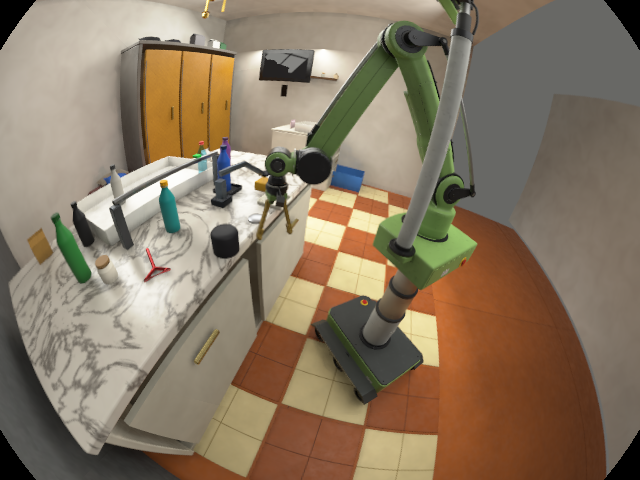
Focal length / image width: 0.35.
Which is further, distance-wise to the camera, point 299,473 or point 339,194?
point 339,194

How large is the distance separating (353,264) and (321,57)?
130.12 inches

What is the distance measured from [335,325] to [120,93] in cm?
351.4

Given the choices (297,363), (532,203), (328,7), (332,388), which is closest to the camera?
(332,388)

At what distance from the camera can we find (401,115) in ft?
9.977

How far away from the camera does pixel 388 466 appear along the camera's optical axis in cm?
72.3

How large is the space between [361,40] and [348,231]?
10.035ft

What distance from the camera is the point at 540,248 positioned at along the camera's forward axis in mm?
2820

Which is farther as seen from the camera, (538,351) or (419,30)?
(538,351)

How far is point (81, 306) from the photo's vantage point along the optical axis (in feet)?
1.280

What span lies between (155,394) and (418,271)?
2.910 feet

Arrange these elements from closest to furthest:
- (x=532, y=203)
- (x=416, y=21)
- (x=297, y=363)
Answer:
(x=297, y=363)
(x=416, y=21)
(x=532, y=203)

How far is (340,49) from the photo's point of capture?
266.4cm

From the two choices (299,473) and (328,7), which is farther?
(328,7)

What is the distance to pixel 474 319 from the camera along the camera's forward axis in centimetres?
165.9

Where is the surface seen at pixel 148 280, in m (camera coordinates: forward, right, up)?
(0.553, -0.539, -0.127)

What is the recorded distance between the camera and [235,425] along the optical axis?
33.18 inches

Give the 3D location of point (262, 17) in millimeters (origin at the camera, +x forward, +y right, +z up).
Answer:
(2495, -1029, 3982)

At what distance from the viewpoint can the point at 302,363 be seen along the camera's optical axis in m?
1.235

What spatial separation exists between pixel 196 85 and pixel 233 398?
11.866 feet

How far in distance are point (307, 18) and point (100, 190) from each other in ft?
12.798

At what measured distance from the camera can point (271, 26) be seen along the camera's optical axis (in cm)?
259.3

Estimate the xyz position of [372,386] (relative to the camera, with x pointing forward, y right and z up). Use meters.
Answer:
(1.017, 0.286, -0.797)
